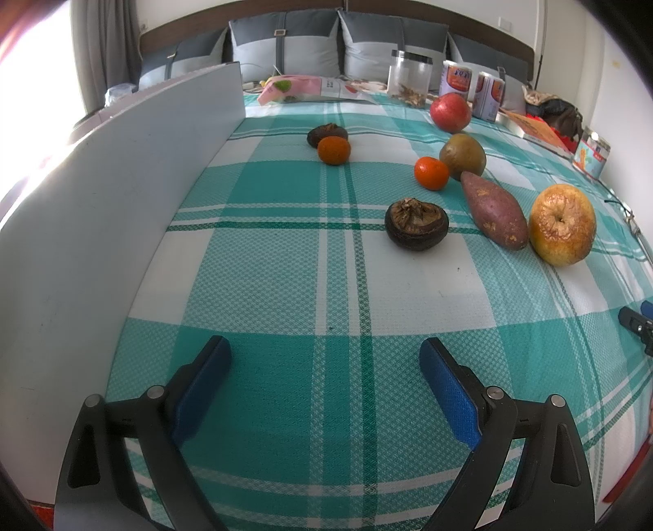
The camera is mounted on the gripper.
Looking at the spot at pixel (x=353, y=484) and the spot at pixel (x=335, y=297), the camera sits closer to the spot at pixel (x=353, y=484).
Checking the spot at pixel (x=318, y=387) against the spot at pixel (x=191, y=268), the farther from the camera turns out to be the spot at pixel (x=191, y=268).
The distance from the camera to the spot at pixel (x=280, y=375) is eleven centimetres.
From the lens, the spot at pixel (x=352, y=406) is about ten centimetres away.
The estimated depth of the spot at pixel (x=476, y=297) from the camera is thirteen centimetres.
